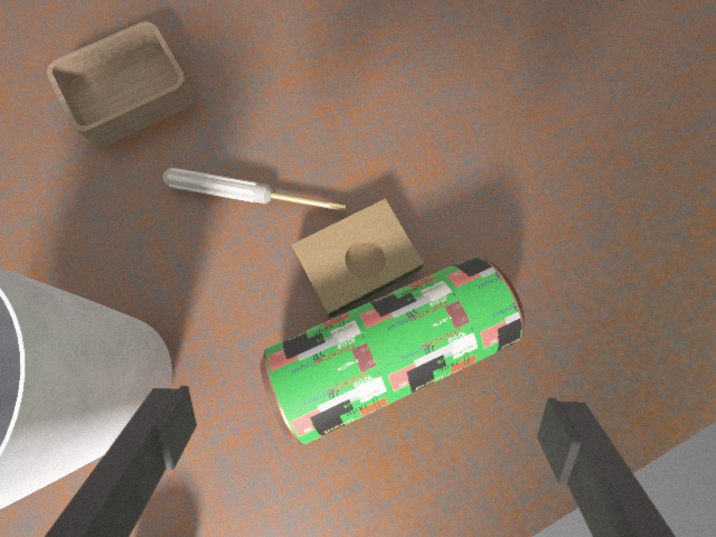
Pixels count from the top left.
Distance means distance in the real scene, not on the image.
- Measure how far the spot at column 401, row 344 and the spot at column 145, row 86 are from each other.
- about 25.2 cm
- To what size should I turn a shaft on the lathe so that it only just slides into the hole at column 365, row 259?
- about 2.4 cm
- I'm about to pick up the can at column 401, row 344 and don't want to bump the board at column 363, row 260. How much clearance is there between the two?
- about 0.6 cm
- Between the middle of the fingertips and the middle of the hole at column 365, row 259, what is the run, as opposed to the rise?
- about 7.4 cm
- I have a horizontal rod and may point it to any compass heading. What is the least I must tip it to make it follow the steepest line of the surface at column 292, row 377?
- about 13°
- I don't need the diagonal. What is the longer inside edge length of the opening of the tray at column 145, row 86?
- about 7.1 cm
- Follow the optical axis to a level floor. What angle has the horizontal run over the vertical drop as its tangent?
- about 13°
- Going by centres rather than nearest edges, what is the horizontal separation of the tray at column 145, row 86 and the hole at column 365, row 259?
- about 20.8 cm
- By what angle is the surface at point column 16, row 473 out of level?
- about 87°
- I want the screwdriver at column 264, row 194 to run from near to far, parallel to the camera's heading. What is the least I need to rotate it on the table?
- about 84°
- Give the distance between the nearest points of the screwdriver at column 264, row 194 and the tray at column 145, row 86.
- about 4.3 cm
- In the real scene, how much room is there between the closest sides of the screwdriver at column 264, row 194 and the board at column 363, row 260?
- about 0.8 cm
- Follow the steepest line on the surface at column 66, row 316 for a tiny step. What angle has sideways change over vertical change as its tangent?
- about 4°
